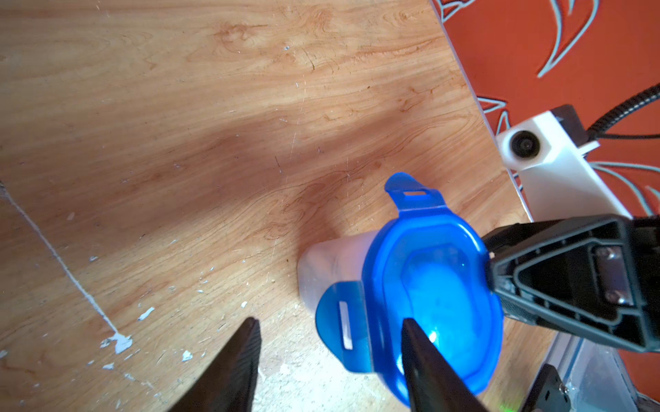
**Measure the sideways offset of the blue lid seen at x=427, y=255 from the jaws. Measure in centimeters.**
right 4.9cm

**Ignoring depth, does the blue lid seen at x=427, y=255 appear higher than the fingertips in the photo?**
yes

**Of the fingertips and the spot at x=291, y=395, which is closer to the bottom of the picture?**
the spot at x=291, y=395

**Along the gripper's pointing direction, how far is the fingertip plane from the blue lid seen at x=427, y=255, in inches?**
1.3in

